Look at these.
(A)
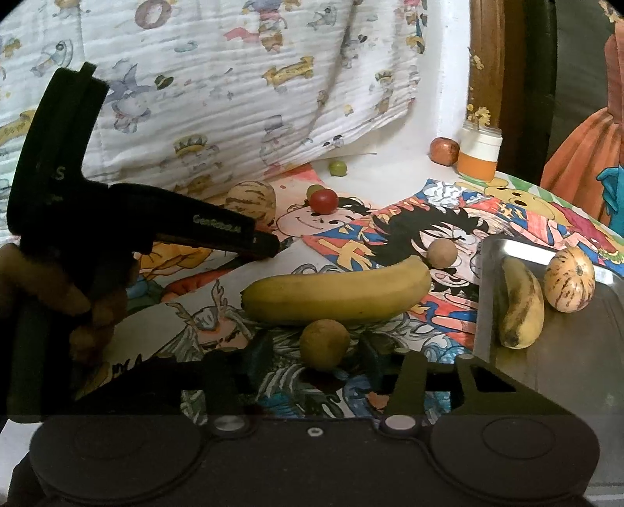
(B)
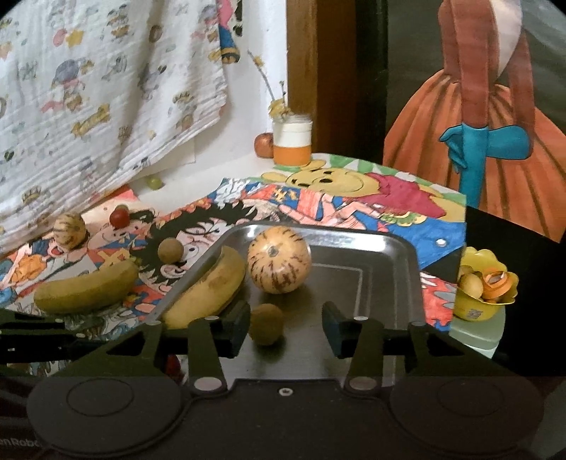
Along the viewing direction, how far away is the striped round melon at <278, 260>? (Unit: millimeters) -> 197 mm
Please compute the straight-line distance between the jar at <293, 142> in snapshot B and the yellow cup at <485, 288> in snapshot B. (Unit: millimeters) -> 507 mm
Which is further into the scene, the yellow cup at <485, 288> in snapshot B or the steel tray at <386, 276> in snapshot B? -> the yellow cup
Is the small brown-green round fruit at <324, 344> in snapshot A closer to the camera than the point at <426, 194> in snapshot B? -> yes
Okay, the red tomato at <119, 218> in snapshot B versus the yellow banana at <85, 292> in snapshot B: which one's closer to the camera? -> the yellow banana
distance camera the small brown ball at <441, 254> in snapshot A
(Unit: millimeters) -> 228 mm
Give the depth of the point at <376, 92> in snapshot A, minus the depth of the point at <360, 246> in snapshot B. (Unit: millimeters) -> 103 mm
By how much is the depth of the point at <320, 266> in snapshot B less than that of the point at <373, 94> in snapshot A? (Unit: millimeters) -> 121 mm
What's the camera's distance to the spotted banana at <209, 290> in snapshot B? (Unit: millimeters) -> 191 mm
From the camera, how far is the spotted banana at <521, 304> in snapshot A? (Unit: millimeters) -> 159 mm
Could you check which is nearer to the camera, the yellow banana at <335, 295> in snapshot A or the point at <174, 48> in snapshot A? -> the yellow banana at <335, 295> in snapshot A
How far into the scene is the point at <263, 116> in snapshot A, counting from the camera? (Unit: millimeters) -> 290 mm
